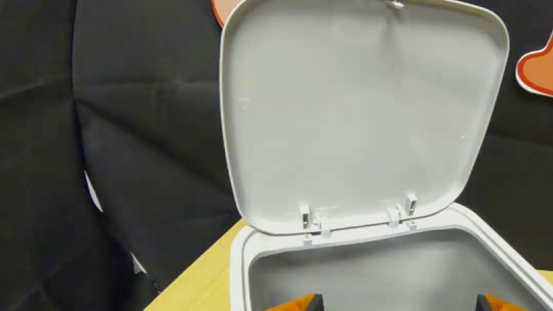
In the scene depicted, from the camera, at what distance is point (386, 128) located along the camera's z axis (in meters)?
0.226

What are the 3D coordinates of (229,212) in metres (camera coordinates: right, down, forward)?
(-0.106, 0.133, 0.692)

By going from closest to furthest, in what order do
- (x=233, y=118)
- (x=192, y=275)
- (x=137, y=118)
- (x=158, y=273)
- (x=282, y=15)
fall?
(x=282, y=15), (x=233, y=118), (x=192, y=275), (x=137, y=118), (x=158, y=273)

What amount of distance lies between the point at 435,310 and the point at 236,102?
13.16 inches

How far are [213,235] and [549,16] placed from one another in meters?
0.773

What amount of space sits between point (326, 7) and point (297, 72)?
48 mm

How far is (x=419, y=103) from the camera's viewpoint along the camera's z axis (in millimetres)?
216

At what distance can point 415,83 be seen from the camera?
0.679 feet

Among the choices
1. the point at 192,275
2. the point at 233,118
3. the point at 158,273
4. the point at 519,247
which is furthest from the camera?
the point at 158,273

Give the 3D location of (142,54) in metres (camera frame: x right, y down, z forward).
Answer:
(-0.269, -0.202, 0.558)

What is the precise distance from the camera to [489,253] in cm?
22.0

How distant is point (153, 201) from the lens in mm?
746

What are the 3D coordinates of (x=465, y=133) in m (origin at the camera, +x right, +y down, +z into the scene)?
(0.151, -0.021, 0.231)

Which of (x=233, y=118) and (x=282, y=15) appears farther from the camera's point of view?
(x=233, y=118)

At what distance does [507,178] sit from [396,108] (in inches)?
10.13

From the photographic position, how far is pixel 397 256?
0.294 metres

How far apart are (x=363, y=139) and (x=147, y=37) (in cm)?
49.3

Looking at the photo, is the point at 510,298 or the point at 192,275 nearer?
the point at 510,298

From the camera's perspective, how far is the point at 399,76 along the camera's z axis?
204mm

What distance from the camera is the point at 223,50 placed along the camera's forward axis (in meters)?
0.185

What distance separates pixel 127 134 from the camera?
65.9 cm

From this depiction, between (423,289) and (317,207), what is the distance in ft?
0.638

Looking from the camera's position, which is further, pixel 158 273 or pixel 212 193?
pixel 158 273
